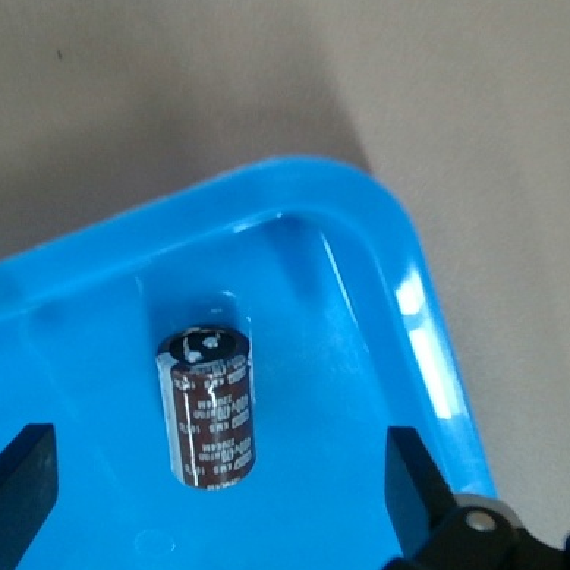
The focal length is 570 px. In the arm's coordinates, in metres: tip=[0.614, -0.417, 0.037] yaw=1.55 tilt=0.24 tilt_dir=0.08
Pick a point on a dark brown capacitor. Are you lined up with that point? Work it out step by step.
Dark brown capacitor: pixel (211, 408)
Where the gripper would land: (222, 430)
Error right in the picture: about -0.002 m
Error up in the picture: about 0.009 m
Picture right, in the arm's axes = (cos(yaw), sin(yaw)) = (cos(1.55), sin(1.55)) = (0.021, 1.000)
Picture up, in the arm's axes = (-sin(yaw), cos(yaw)) = (-1.000, 0.021)
Move = error right * picture right + error up * picture up = -0.002 * (0.021, 1.000) + 0.009 * (-1.000, 0.021) = (-0.009, -0.002) m
Target = tip + move = (0.614, -0.417) + (-0.009, -0.002) = (0.605, -0.419) m
Length of the move = sqrt((-0.009)^2 + (-0.002)^2) = 0.009 m
Lined up (within 0.02 m)? 0.009 < 0.02, so yes
